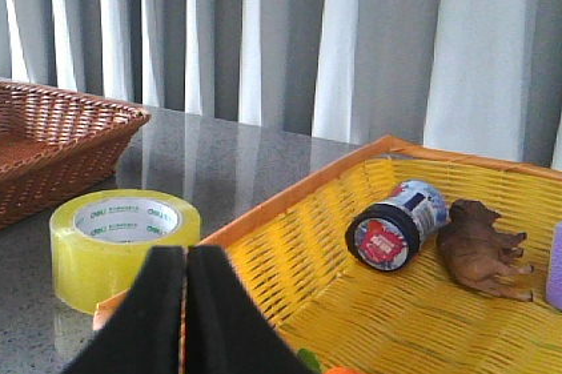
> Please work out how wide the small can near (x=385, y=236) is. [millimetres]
43 millimetres
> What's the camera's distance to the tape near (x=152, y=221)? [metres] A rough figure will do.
0.53 metres
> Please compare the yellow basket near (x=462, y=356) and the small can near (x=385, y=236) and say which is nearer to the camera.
the yellow basket
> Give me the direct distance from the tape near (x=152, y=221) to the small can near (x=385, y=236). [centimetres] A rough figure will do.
18 centimetres
